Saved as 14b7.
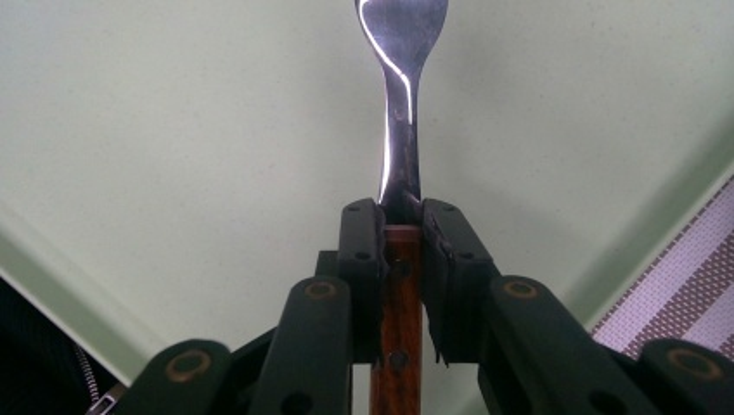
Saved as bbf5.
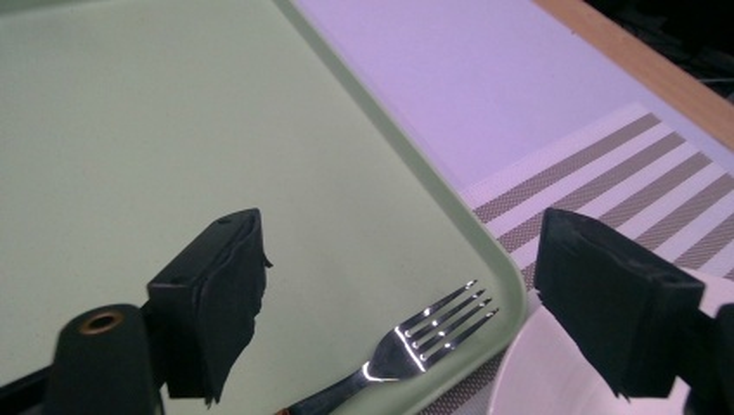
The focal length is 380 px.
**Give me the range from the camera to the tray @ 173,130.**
23.7 centimetres

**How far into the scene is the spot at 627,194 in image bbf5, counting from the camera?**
25.4 centimetres

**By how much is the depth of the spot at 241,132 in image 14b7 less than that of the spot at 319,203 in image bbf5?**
6.7 centimetres

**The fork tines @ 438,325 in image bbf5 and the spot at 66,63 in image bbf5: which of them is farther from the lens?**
the spot at 66,63 in image bbf5

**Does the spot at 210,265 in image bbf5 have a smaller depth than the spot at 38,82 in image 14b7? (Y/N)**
Y

